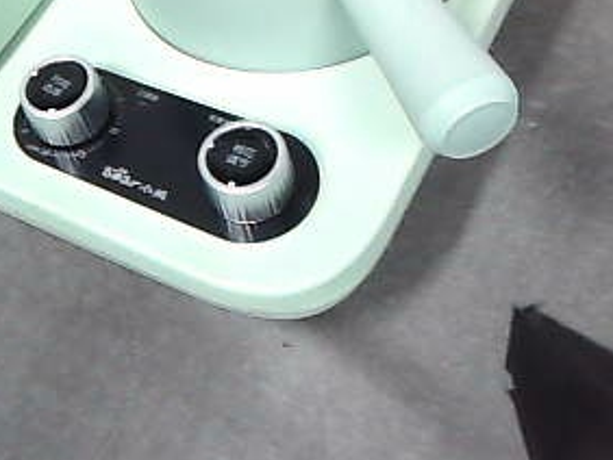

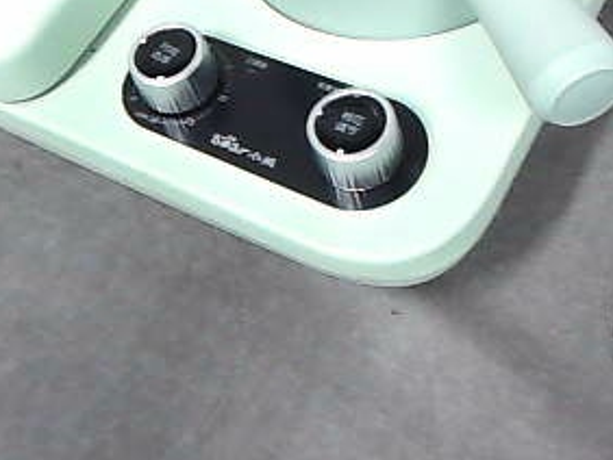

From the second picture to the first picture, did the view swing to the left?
No.

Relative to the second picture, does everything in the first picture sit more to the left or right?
Left.

